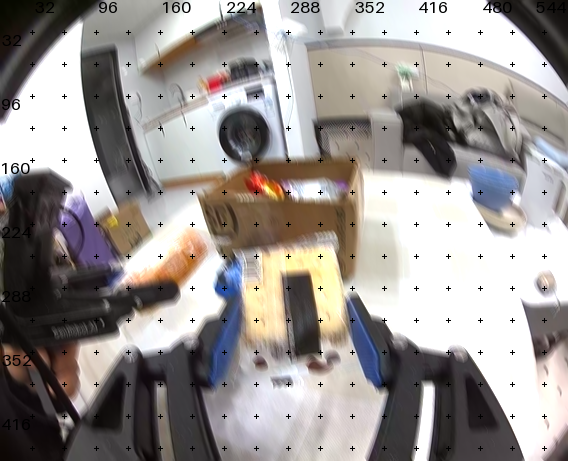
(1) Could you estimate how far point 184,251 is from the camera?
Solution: 14.8 cm
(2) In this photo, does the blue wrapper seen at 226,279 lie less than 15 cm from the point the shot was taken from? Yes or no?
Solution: No
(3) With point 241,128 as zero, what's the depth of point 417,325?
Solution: -152.7 cm
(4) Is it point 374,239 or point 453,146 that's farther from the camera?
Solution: Point 453,146
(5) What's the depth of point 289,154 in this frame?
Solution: 177.8 cm
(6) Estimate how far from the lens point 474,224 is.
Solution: 32.2 cm
